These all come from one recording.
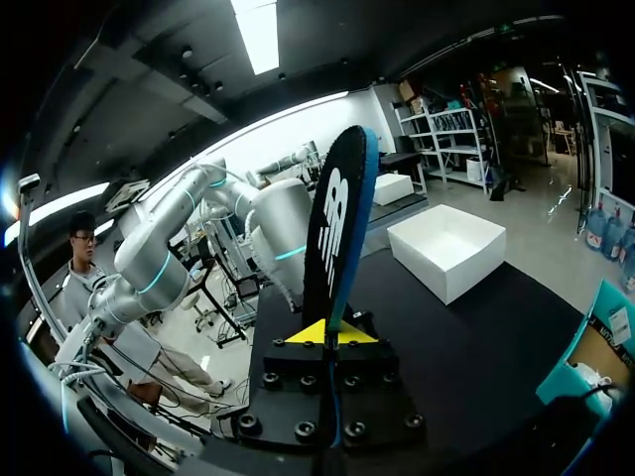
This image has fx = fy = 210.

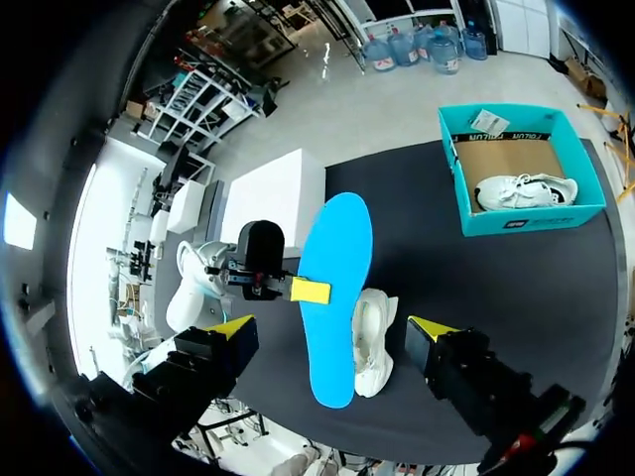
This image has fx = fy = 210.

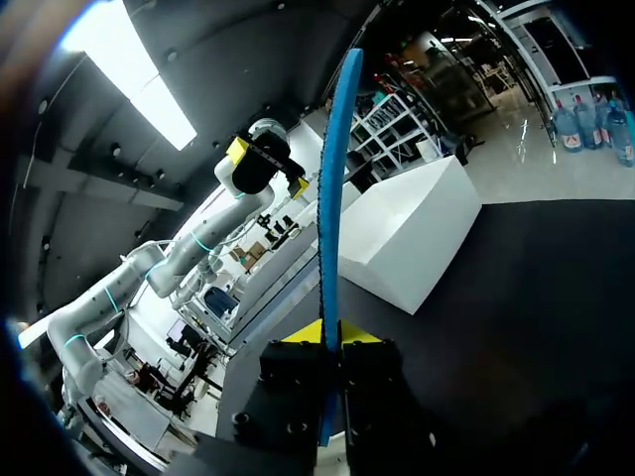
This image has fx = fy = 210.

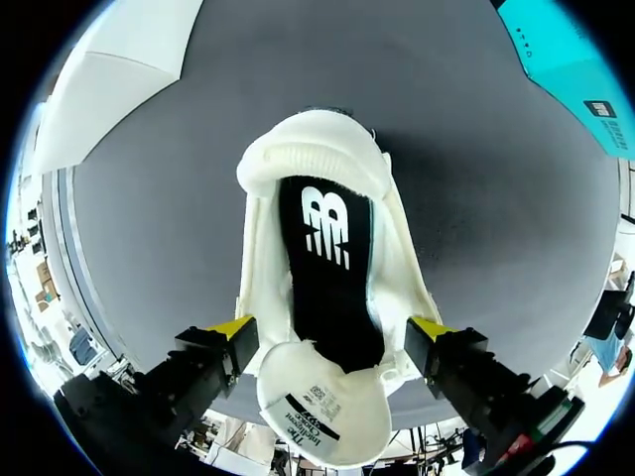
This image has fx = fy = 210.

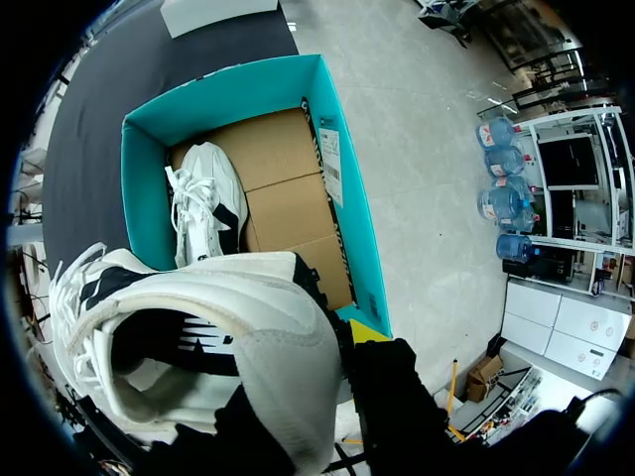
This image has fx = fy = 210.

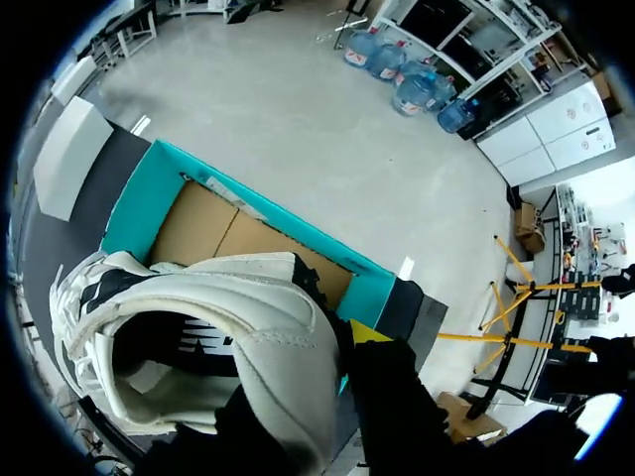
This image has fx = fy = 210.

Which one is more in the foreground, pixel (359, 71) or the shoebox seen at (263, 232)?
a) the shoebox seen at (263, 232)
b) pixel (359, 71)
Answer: a
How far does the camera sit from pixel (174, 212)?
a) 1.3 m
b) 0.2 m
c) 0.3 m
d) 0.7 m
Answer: c
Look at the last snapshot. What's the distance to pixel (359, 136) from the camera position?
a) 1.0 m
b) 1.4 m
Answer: b
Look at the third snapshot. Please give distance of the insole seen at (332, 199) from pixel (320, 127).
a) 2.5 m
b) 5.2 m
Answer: b
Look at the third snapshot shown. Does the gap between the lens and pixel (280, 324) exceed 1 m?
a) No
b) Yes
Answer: a
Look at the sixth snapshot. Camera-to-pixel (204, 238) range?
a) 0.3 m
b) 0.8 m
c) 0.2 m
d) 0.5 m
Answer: a
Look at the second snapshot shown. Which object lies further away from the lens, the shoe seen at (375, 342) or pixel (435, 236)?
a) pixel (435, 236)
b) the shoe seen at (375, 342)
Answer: a
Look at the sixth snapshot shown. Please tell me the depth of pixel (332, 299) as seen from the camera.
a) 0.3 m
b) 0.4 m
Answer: b
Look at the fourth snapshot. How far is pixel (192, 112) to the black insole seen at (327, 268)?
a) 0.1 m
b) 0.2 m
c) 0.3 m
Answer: b
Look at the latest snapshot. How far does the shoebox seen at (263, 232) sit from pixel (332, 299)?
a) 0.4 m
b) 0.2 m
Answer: b
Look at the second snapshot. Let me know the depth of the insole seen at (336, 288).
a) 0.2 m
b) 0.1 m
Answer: a
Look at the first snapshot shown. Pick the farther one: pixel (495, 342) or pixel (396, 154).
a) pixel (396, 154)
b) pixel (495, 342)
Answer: a
